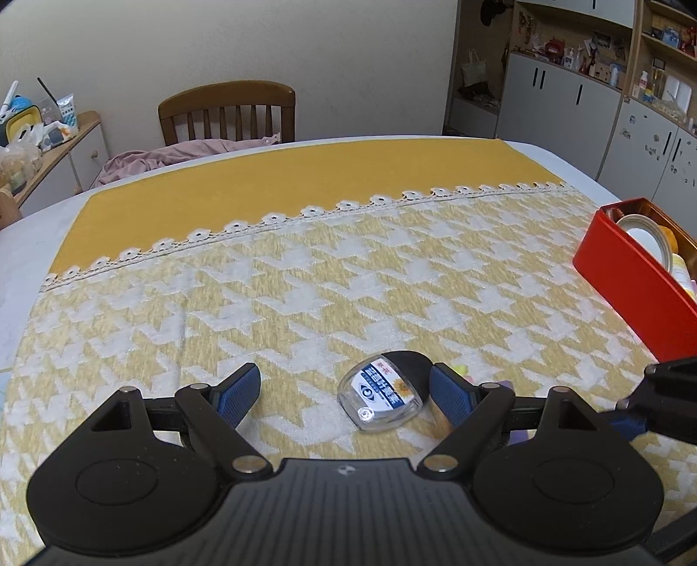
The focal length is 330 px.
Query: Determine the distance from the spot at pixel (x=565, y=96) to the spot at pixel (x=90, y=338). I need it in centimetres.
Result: approximately 247.6 cm
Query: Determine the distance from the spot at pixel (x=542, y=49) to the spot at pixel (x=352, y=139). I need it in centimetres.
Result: approximately 252.6 cm
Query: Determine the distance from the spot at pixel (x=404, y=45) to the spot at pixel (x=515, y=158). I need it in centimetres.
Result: approximately 83.0 cm
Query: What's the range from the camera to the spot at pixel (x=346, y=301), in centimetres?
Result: approximately 21.6 cm
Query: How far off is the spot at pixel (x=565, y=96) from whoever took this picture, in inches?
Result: approximately 58.8 in
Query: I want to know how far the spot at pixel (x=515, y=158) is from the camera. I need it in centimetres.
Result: approximately 44.1 cm
